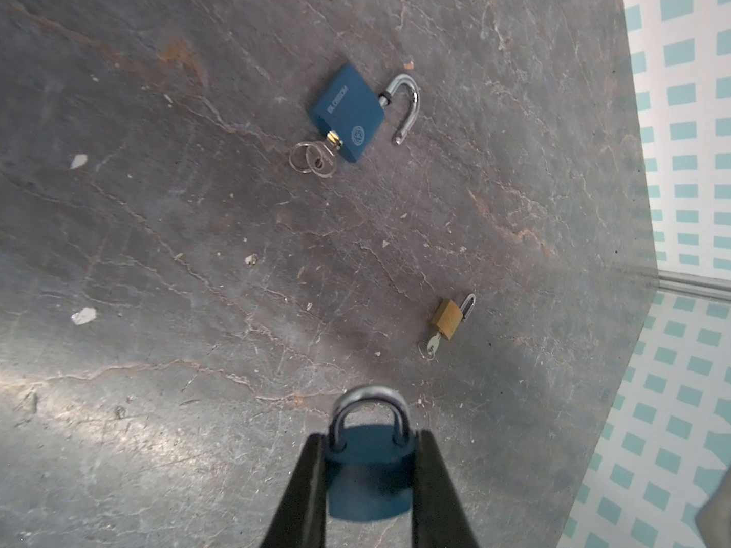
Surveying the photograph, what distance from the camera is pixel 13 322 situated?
0.435ft

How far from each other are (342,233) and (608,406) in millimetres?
682

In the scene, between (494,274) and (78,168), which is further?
(494,274)

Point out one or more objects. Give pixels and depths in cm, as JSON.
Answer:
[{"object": "open blue padlock", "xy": [348, 114], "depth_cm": 18.8}, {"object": "counter", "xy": [80, 229], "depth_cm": 13.9}]

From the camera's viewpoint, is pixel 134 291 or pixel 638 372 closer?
pixel 134 291

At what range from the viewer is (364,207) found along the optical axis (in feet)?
0.736

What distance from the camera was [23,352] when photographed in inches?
5.38

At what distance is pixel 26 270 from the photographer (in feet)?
0.434

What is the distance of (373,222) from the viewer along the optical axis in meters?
0.231

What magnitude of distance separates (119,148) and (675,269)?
3.166 ft

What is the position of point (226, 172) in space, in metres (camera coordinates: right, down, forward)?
(-0.069, -0.048, 0.169)

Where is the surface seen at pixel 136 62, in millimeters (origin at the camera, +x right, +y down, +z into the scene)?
(-95, -83, 139)

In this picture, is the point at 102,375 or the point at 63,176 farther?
the point at 102,375

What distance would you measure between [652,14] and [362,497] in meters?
0.618

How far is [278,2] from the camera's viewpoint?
0.168 m

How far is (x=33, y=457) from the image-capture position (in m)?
0.145

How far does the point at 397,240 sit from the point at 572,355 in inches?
15.27

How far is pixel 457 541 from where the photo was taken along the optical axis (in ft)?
0.204
